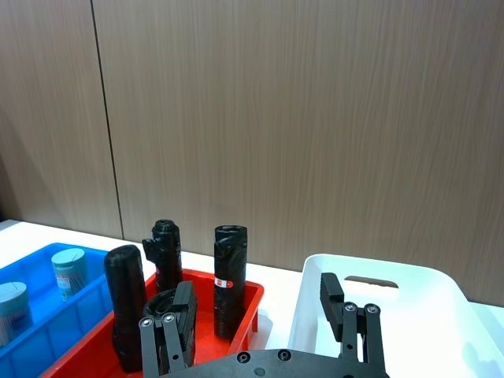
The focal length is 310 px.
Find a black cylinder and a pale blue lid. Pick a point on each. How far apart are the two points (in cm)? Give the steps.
Black cylinder: at (230, 247), depth ≈ 41.3 cm
Pale blue lid: at (12, 291), depth ≈ 41.7 cm
Gap in the image plane ≈ 30.2 cm
Depth gap = 41.7 - 41.3 = 0.4 cm
Distance = sqrt(gap in the image plane^2 + depth gap^2) = sqrt(30.2^2 + 0.4^2) = 30.2 cm
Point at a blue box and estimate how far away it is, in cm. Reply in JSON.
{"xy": [61, 322], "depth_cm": 40.9}
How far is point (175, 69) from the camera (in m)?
0.577
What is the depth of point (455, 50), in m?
0.428
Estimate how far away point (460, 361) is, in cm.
36.1
